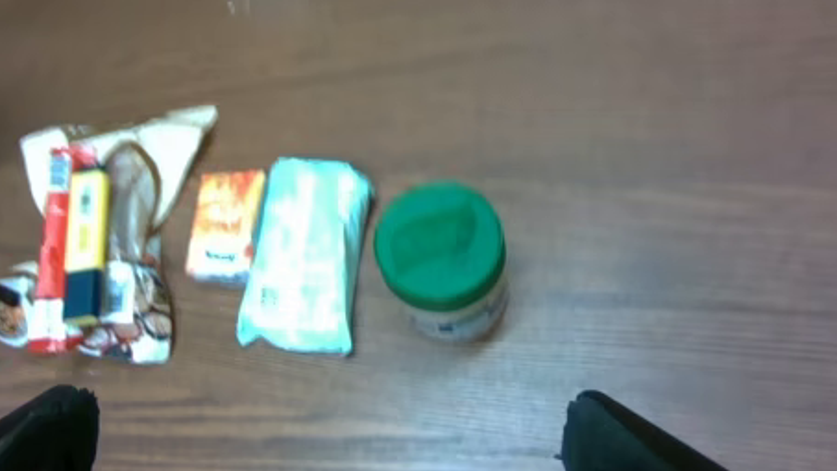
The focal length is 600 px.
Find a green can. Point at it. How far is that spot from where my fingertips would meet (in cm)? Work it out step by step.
Where the fingertips would meet: at (331, 419), depth ≈ 9.5 cm
Green can: at (438, 231), depth ≈ 30.3 cm
Ahead = object depth - fingertip depth = 30.3 - 9.5 = 20.8 cm
Right of the fingertips ≈ 5.4 cm
Down from the fingertips ≈ -1.8 cm
Distance = √(ahead² + right² + down²) = √(20.8² + 5.4² + (-1.8)²) = 21.6 cm
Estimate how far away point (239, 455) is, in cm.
36.3
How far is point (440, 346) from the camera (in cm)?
35.9
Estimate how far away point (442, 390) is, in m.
0.347
